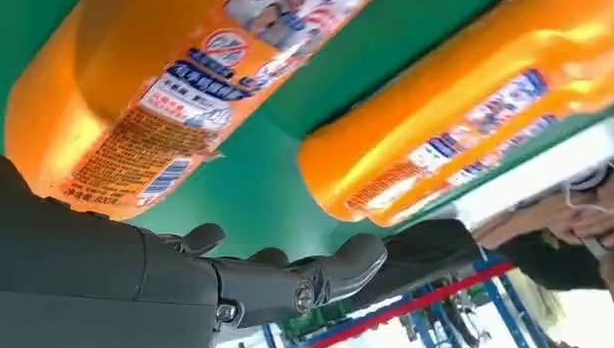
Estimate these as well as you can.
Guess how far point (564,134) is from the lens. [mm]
692
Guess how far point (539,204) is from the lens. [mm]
1178
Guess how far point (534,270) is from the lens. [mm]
1408
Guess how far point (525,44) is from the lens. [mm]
283
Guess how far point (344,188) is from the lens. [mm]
355
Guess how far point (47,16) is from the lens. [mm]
195
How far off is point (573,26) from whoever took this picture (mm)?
278
